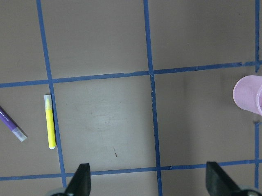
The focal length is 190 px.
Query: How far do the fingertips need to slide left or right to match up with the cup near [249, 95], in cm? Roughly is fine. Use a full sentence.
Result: Compared with the fingertips, the cup near [249, 95] sits off to the side by 22 centimeters right.
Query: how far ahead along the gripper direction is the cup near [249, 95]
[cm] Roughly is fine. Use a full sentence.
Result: The approach depth from the fingertips to the cup near [249, 95] is about 22 centimeters.
